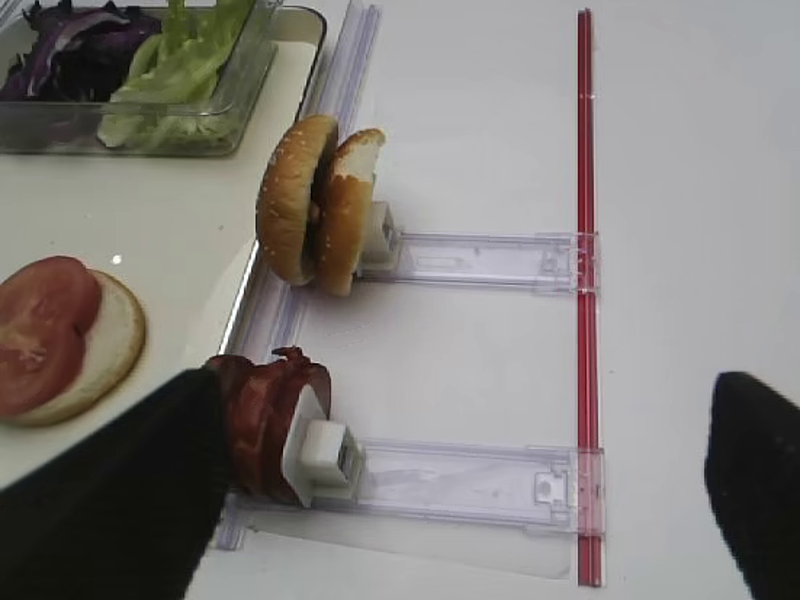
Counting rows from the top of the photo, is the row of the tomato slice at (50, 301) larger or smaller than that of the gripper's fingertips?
Smaller

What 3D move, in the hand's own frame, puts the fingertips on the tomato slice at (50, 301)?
Left 8.7 inches, down 4.0 inches, forward 9.5 inches

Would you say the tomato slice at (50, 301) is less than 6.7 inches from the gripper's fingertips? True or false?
False

